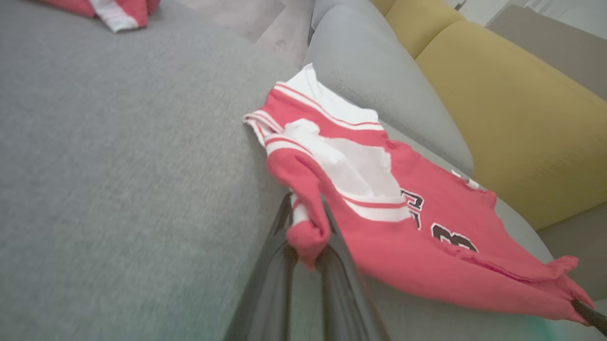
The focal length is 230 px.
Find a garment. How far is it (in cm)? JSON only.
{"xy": [390, 204], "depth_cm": 17.3}
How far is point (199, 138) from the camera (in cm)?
17.3
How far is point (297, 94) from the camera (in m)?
0.256
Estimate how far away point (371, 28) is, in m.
0.991
